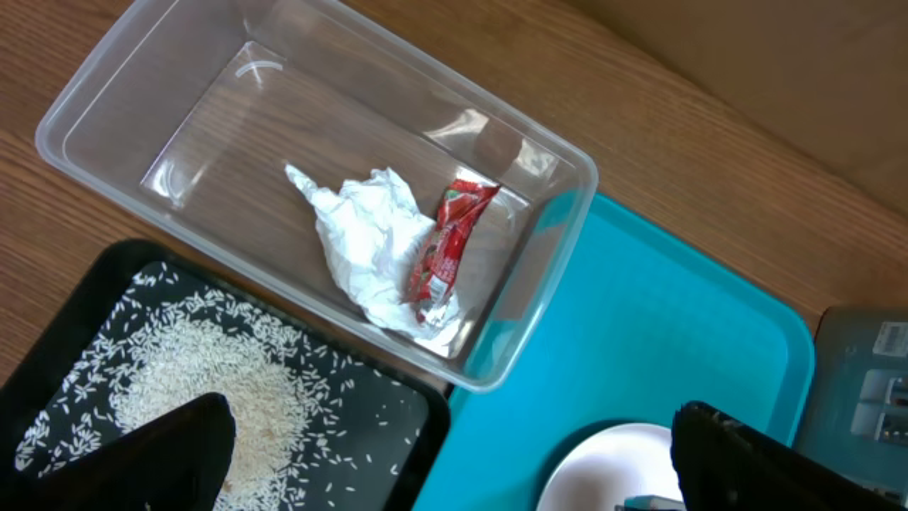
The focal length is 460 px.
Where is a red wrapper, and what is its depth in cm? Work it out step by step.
Pixel: (468, 196)
Edge pixels: (426, 239), (461, 254)
Size in pixels = √((461 − 426)² + (254 − 239)²) = 38 px
Physical size ≈ 3.1 cm
Distance = focal length × physical size / size in pixels = 460 × 3.1 / 38 = 37.5 cm
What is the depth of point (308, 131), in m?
0.390
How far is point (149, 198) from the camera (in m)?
0.354
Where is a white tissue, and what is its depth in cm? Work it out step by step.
Pixel: (373, 227)
Edge pixels: (332, 275), (429, 232)
Size in pixels = √((429 − 332)² + (275 − 232)²) = 106 px
Physical size ≈ 8.3 cm
Distance = focal length × physical size / size in pixels = 460 × 8.3 / 106 = 36.0 cm
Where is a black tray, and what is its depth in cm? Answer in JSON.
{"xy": [30, 395], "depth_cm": 31.5}
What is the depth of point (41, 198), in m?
0.342
